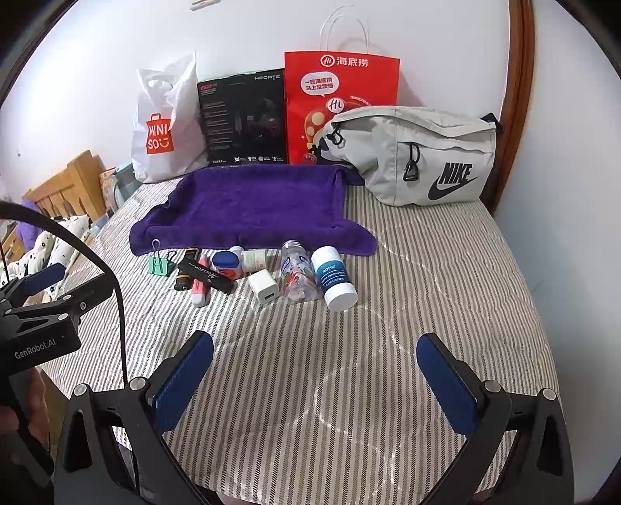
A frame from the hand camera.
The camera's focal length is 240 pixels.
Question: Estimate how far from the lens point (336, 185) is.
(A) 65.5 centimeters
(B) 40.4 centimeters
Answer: (B) 40.4 centimeters

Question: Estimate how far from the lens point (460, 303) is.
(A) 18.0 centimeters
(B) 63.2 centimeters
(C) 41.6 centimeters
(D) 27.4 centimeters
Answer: (D) 27.4 centimeters

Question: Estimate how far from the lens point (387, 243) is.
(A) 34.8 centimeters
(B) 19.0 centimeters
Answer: (A) 34.8 centimeters

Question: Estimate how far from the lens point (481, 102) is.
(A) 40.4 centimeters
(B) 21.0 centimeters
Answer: (A) 40.4 centimeters

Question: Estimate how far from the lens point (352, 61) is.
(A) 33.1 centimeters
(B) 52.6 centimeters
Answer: (A) 33.1 centimeters

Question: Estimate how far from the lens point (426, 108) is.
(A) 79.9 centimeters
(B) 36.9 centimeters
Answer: (B) 36.9 centimeters

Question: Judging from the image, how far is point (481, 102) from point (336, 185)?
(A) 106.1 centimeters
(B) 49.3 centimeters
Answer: (B) 49.3 centimeters

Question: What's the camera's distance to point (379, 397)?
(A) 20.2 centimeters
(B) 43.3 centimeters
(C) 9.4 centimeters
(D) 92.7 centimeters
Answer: (A) 20.2 centimeters

